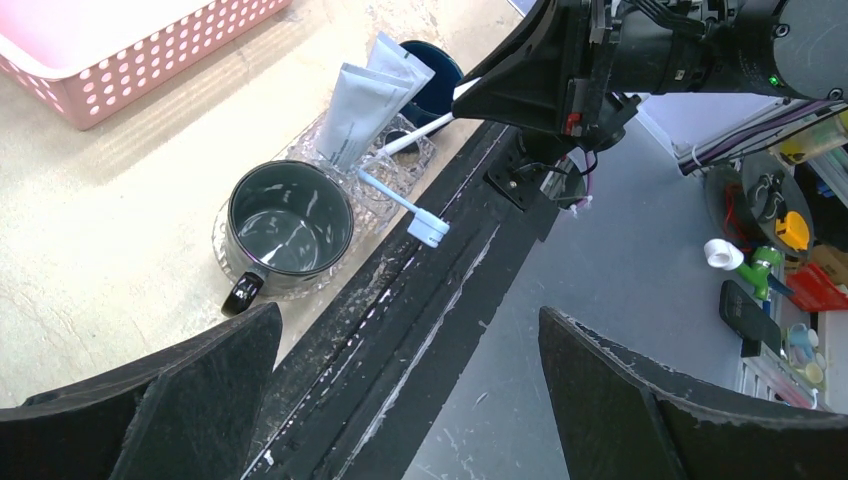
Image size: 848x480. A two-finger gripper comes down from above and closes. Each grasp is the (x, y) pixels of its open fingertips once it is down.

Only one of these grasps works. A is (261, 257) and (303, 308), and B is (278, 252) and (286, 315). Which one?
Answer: B

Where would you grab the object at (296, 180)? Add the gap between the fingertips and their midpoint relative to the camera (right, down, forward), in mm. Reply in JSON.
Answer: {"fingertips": [[221, 261], [343, 269]], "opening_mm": 90, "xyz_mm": [-109, 18, 327]}

